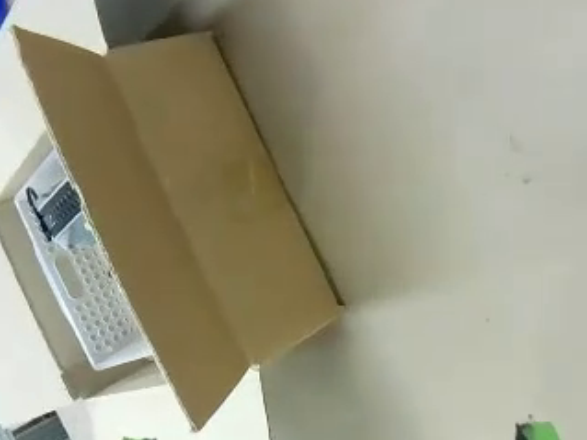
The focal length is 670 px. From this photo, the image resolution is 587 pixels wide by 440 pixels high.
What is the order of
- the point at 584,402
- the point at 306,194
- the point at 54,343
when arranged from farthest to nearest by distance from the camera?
the point at 54,343
the point at 306,194
the point at 584,402

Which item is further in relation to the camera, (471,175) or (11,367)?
(11,367)

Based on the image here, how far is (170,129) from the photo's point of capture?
18.47 inches

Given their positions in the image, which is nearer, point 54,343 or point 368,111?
point 368,111

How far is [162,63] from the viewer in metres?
0.483

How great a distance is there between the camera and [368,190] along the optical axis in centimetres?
47.0

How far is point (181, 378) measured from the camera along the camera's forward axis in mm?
376

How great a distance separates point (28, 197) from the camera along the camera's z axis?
63.0 centimetres

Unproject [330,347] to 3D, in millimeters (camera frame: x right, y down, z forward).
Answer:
(31, 107, 552)

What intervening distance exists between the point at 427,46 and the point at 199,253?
204 mm

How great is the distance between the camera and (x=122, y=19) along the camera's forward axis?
1.964ft

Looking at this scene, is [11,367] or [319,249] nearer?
[319,249]

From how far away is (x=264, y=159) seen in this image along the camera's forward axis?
1.704ft

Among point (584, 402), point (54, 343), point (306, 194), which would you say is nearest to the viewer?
point (584, 402)

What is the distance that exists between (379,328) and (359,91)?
0.183 m

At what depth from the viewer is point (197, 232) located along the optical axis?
0.458 m

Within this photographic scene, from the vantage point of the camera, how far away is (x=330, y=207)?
50.0 centimetres

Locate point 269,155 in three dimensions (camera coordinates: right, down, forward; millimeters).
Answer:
(-19, -51, 525)

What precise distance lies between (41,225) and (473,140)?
431 millimetres

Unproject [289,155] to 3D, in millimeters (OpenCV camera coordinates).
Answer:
(-3, -50, 511)

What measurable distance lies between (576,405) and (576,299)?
80mm

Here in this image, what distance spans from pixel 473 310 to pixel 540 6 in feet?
0.680

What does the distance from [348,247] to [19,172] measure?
358 millimetres
